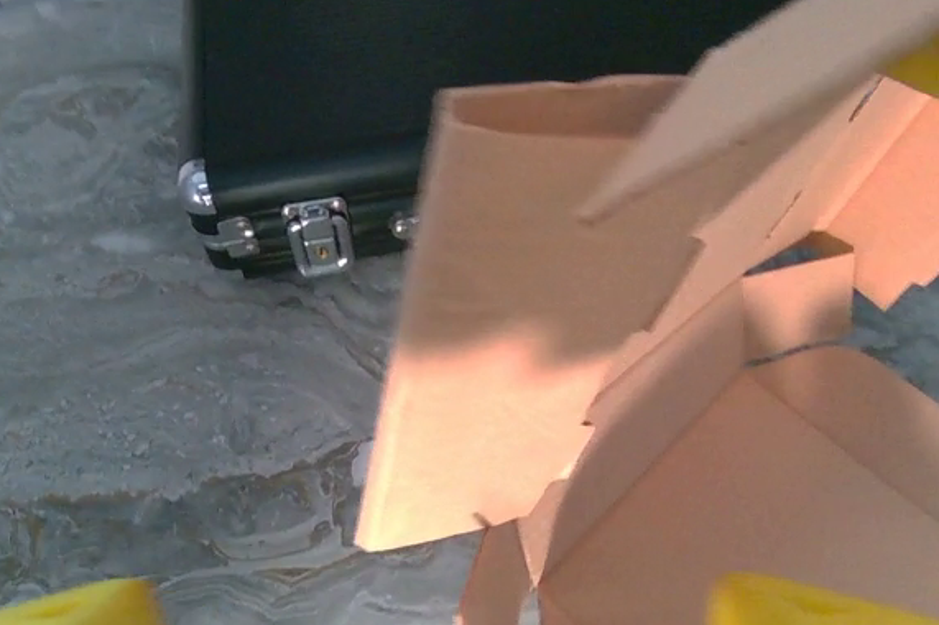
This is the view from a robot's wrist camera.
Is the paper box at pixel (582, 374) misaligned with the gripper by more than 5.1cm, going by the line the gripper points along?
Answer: no
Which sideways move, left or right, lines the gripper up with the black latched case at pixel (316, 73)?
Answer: left
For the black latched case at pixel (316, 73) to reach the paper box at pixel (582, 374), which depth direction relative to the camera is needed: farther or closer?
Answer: closer
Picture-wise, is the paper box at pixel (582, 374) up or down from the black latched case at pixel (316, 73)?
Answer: down
